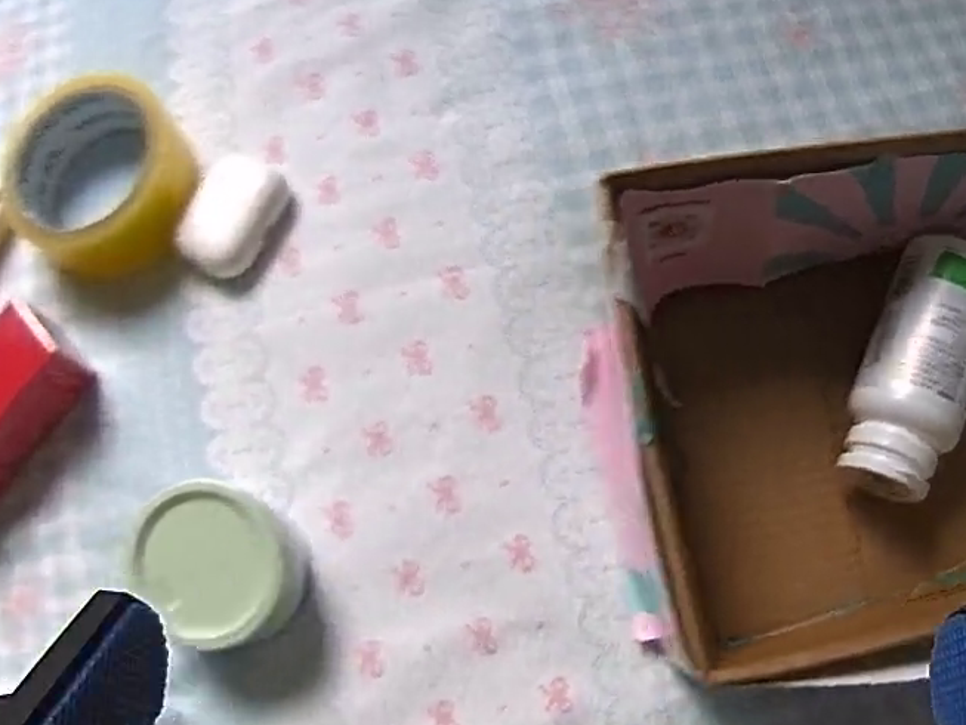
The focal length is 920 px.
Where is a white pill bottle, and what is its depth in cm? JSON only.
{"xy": [926, 366], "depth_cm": 33.9}
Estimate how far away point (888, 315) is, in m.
0.359
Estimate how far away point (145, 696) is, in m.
0.106
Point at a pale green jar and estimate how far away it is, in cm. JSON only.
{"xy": [221, 568], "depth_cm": 33.5}
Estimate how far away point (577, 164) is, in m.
0.420
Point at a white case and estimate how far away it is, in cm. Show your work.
Position in the image: (235, 218)
Edge pixels: (203, 276), (263, 160)
Size in pixels = √((263 - 203)² + (276 - 160)²) = 131 px
Physical size ≈ 6.1 cm
Depth = focal length × physical size / size in pixels = 920 × 6.1 / 131 = 42.8 cm
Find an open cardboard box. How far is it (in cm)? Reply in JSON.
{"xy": [812, 647], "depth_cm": 26.6}
